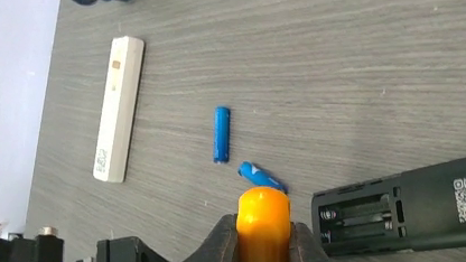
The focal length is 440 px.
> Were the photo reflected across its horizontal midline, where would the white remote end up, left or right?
Left
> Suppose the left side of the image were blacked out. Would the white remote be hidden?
Yes
